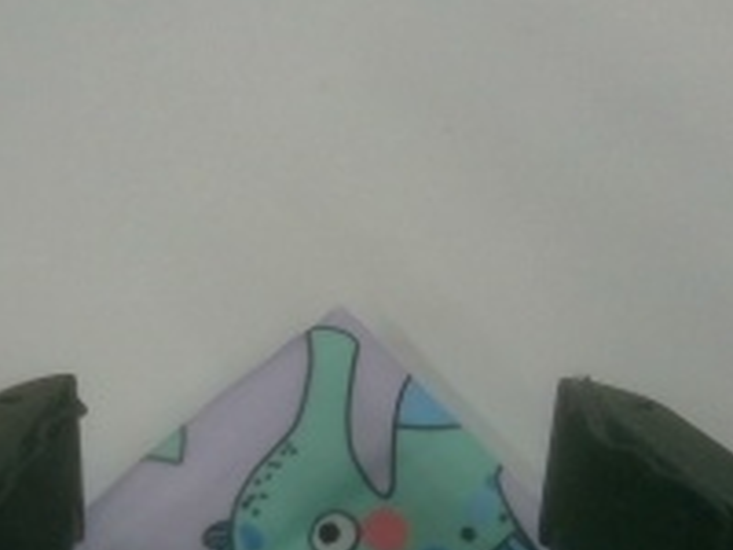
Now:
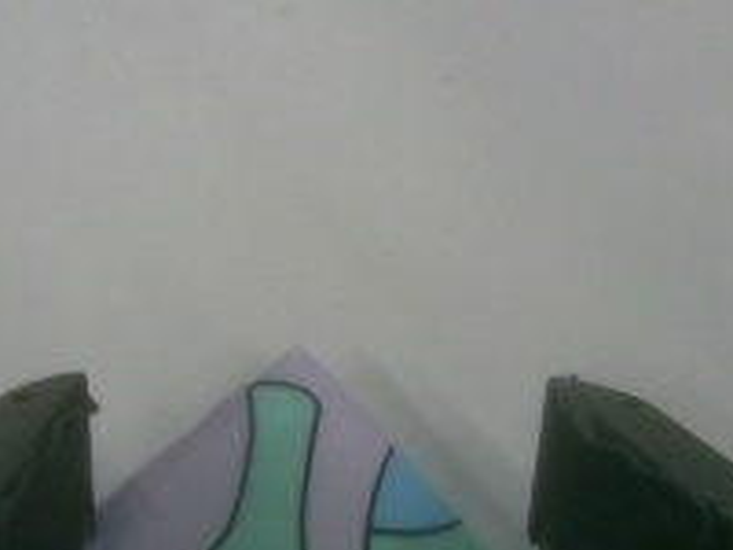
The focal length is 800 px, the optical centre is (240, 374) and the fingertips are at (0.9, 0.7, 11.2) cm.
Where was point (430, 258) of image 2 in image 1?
[439, 256]
